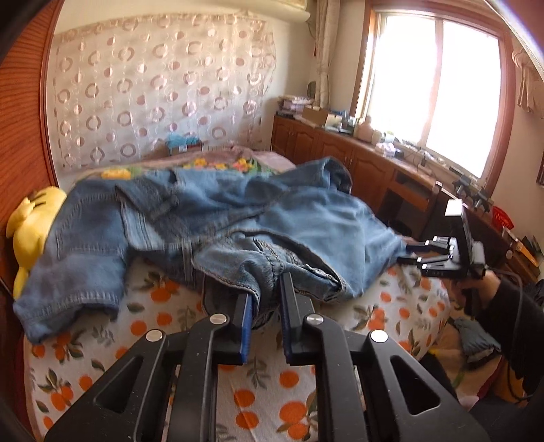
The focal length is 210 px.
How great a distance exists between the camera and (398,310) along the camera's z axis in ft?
0.788

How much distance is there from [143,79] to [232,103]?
2.925 ft

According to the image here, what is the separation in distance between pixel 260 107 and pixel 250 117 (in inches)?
6.03

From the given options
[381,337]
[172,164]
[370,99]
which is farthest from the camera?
[370,99]

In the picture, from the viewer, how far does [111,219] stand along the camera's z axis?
227 millimetres

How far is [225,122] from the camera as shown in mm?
1836

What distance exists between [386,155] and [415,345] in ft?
4.541

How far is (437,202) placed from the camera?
0.602 metres

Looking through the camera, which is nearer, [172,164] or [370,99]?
[172,164]

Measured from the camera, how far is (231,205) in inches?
13.56

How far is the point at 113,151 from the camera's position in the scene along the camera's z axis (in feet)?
4.716

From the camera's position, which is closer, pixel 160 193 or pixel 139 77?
pixel 160 193

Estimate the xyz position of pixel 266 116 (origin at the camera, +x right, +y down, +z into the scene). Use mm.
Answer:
(-15, -1175, 1988)

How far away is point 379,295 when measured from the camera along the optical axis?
0.262m

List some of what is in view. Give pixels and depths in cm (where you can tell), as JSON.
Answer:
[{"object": "yellow plush toy", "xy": [29, 227]}, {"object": "bed", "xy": [163, 320], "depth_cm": 18.9}]

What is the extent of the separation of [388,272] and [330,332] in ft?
0.977

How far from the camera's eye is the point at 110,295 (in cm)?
16.2

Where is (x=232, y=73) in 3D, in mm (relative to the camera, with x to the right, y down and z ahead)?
(-330, -1462, 1564)
